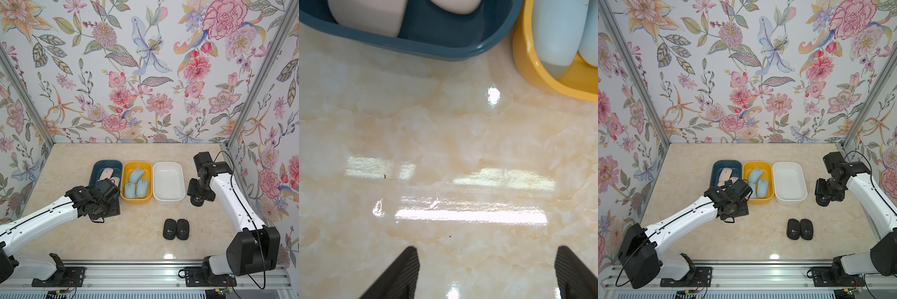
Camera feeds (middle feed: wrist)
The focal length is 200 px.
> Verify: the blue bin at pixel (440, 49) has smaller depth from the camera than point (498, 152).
yep
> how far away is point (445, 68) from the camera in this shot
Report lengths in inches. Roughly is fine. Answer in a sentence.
Point (445, 68) sits 8 in from the camera.
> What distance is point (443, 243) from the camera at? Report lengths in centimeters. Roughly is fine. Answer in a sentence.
The range from the camera to point (443, 243) is 23 cm.
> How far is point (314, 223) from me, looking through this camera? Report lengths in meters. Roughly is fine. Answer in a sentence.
Point (314, 223) sits 0.22 m from the camera.
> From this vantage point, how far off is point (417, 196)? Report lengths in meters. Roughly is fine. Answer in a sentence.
The camera sees point (417, 196) at a depth of 0.22 m.
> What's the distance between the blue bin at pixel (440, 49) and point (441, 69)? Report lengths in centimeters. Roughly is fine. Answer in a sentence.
The distance of the blue bin at pixel (440, 49) from point (441, 69) is about 7 cm.
